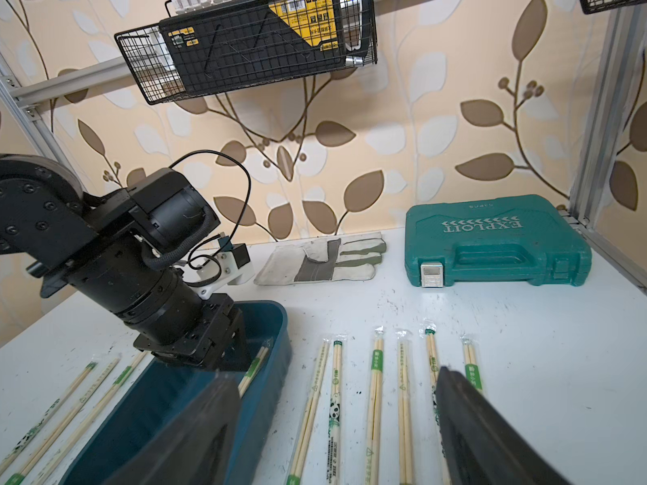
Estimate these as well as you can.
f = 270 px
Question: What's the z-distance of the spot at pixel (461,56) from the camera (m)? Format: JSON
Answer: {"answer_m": 0.462}

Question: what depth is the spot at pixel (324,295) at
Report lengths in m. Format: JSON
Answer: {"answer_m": 0.474}

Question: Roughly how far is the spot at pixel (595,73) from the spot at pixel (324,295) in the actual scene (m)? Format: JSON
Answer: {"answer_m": 0.573}

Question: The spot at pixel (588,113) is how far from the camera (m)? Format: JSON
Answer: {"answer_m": 0.457}

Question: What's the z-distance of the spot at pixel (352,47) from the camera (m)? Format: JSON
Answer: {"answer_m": 0.372}

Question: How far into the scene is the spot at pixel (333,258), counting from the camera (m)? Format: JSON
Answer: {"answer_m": 0.549}

